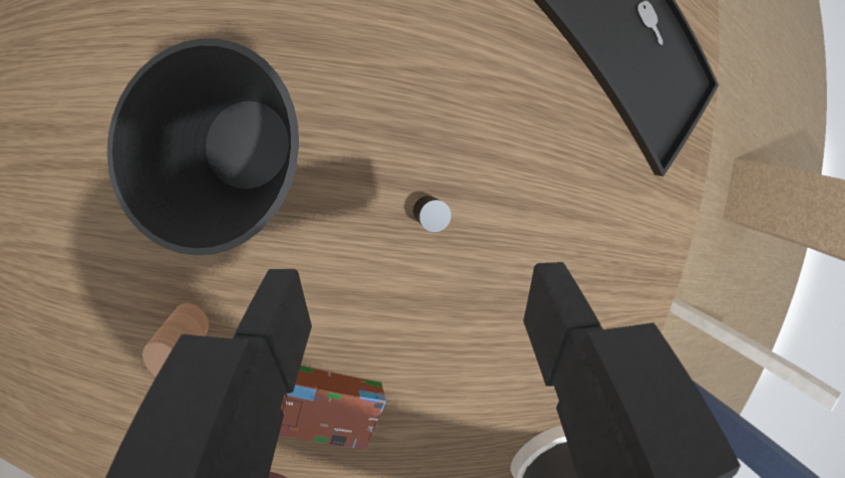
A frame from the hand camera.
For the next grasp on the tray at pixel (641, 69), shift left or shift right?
right
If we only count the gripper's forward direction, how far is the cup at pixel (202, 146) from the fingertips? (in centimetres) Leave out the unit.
11
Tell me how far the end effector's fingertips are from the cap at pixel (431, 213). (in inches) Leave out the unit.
4
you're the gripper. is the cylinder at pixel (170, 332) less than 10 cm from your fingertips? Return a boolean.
False
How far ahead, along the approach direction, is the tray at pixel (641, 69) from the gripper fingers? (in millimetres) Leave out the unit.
194
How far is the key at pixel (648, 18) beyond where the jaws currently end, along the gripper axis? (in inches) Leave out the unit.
8
